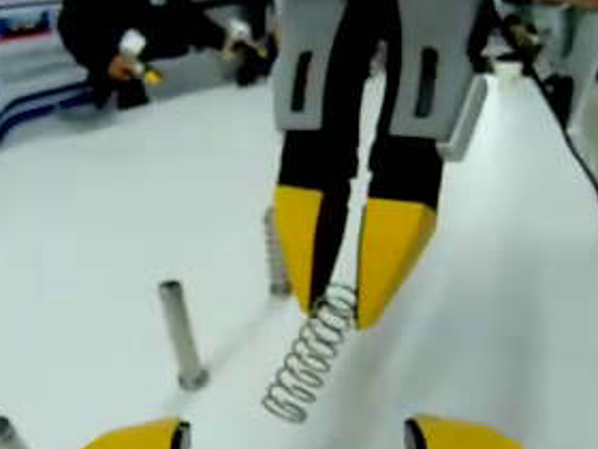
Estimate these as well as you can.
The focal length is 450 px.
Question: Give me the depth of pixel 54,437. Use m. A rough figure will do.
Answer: 0.18 m from the camera.

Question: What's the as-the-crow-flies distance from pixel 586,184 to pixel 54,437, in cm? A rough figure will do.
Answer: Looks like 54 cm.

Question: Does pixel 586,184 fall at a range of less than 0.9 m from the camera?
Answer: Yep.

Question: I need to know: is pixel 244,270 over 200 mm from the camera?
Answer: Yep.

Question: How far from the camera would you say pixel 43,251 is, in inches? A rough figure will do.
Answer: I'd estimate 15 in.

